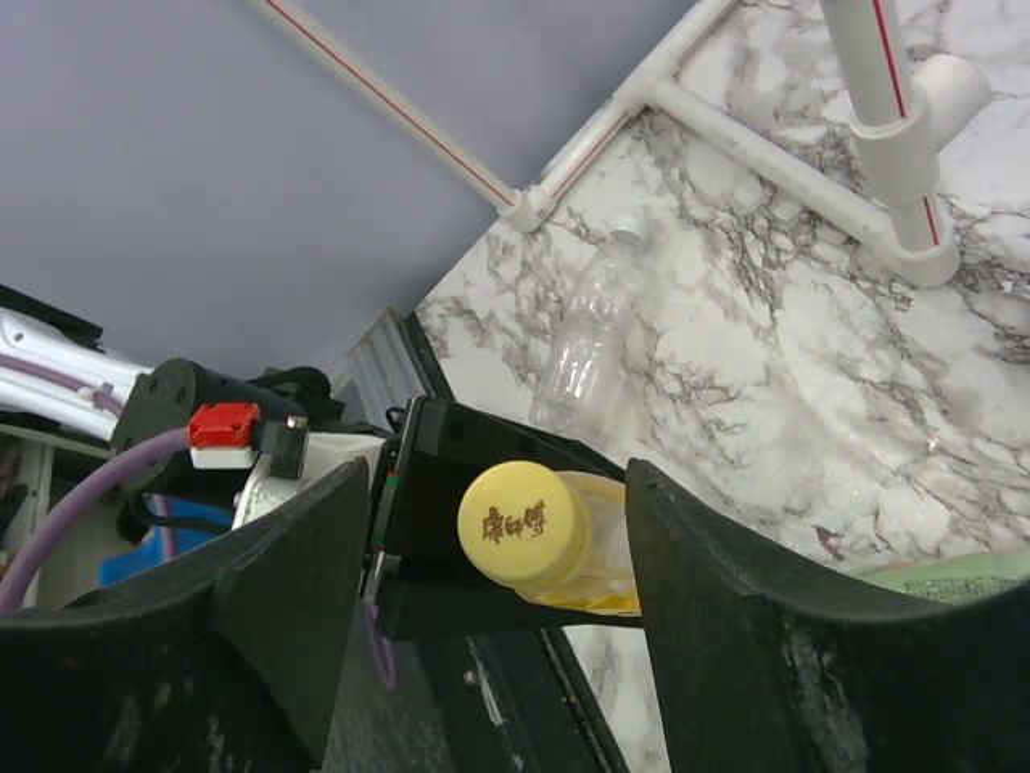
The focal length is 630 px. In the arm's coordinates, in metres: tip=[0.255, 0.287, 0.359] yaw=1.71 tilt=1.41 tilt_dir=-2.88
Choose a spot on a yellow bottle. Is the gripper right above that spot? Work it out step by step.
Yellow bottle: pixel (541, 530)
Spot straight below the gripper: (521, 485)
Offset right in the picture ≈ 0.002 m
Offset up in the picture ≈ -0.011 m
Picture right, in the arm's axes = (cos(yaw), sin(yaw)) = (cos(1.71), sin(1.71)) = (-0.139, 0.990)
Picture up, in the arm's axes = (-sin(yaw), cos(yaw)) = (-0.990, -0.139)
Move = offset right × picture right + offset up × picture up = 0.002 × (-0.139, 0.990) + (-0.011) × (-0.990, -0.139) = (0.011, 0.004) m
Goal = tip + move = (0.255, 0.287) + (0.011, 0.004) = (0.266, 0.291) m
Distance to move = √(0.011² + 0.004²) = 0.012 m
Lined up (within 0.02 m)? 0.012 < 0.02, so yes
